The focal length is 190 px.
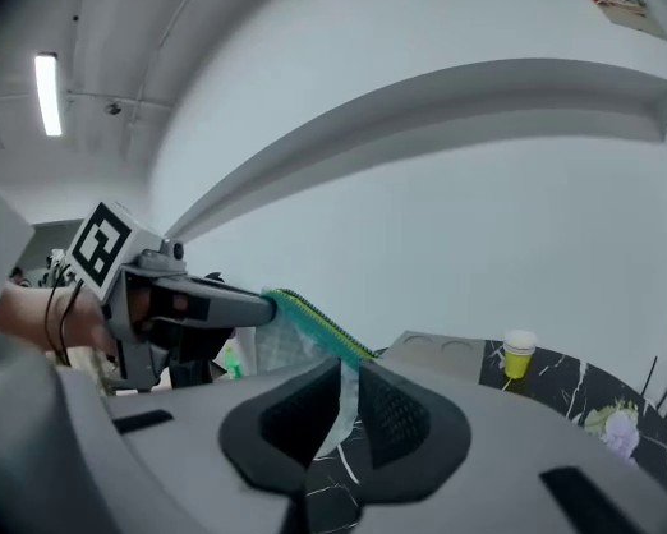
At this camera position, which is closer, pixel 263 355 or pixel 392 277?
pixel 263 355

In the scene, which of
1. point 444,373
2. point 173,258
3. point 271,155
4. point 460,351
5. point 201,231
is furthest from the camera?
point 201,231

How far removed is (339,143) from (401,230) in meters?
0.419

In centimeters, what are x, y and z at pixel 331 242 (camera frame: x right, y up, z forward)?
(-0.8, 9.7, 74.5)

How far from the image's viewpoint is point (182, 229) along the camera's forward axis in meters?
1.687

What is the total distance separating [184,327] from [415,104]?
2.496 ft

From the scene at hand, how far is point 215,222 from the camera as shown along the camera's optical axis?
1.279 m

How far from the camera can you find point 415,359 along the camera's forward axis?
1.354 ft

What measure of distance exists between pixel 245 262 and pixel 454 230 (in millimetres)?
1061

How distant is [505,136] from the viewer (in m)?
0.367

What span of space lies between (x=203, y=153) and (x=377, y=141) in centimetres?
110.9

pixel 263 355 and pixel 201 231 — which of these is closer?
pixel 263 355

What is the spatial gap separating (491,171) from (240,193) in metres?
1.197

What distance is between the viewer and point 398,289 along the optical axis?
62.3 centimetres

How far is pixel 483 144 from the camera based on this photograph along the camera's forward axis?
1.347ft

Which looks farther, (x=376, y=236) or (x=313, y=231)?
(x=313, y=231)

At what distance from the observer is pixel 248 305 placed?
16.0 cm

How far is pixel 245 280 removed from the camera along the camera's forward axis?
44.25 inches

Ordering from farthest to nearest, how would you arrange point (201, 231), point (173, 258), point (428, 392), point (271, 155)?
point (201, 231) → point (271, 155) → point (173, 258) → point (428, 392)

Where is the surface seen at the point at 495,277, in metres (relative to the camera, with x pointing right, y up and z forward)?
(0.467, -0.032, 0.450)

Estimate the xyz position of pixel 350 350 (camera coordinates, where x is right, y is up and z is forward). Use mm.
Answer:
(15, -79, 172)

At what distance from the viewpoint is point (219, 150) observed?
2.923 ft

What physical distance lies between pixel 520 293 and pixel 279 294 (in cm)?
63.6
